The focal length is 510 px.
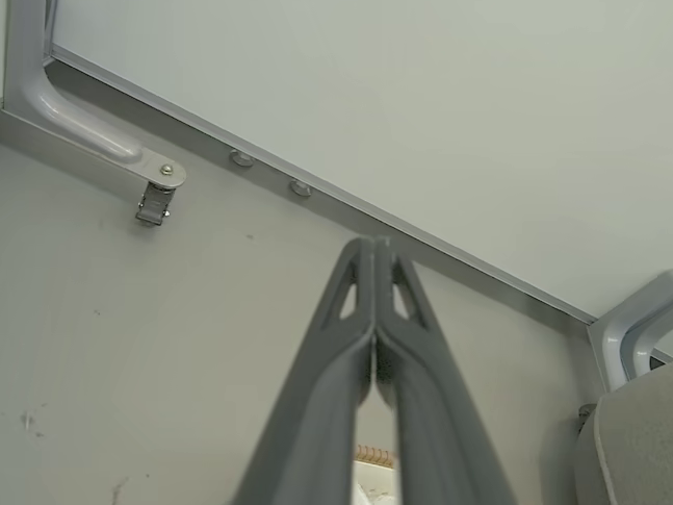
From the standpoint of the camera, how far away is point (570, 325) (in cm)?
96.3

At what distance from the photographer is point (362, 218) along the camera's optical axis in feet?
2.863

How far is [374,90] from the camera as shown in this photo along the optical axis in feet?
2.123

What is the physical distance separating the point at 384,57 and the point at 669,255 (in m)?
0.543

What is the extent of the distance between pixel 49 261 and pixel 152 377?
176mm

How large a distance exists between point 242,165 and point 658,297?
2.327 feet

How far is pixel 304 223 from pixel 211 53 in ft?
0.935

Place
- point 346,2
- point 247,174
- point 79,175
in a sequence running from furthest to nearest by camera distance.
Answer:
1. point 247,174
2. point 79,175
3. point 346,2

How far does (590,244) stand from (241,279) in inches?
20.77

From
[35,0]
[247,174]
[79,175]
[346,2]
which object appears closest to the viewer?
[35,0]

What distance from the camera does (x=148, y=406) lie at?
1.755ft

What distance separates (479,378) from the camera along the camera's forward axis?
2.526 feet

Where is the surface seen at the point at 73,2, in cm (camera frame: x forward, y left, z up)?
(62.3, 32.8, 31.2)

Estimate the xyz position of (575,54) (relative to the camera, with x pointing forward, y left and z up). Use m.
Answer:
(0.580, -0.286, 0.236)

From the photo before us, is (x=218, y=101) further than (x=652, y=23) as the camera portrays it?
Yes

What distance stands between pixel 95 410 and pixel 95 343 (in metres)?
0.073

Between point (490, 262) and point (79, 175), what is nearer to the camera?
point (79, 175)

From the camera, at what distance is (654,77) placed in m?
0.584

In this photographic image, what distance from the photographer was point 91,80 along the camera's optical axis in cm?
77.3

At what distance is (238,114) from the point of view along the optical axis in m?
0.700

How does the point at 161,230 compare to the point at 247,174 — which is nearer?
the point at 161,230

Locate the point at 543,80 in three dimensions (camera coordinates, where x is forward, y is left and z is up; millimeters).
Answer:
(606, -257, 213)

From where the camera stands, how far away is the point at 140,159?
24.69 inches
